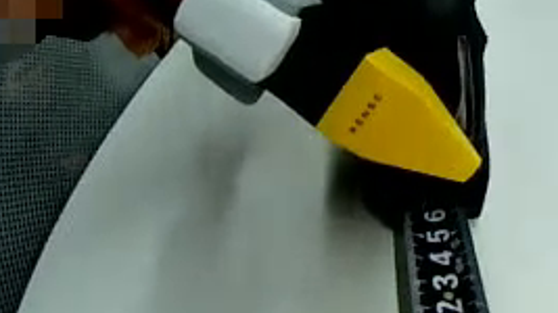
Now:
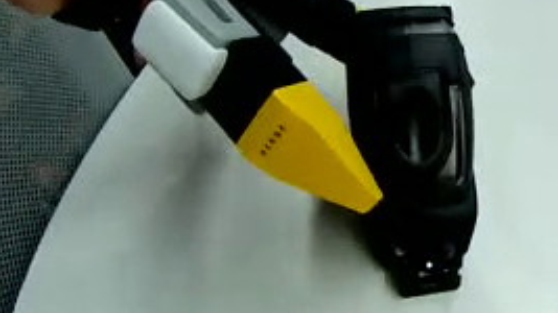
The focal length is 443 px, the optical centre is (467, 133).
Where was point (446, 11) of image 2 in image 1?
out of view
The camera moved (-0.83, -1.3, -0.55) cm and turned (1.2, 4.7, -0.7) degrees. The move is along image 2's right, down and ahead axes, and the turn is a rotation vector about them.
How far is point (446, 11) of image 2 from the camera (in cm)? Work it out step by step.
Same point in image 1: out of view, so can't triangulate
Estimated depth ≈ 17.5 cm
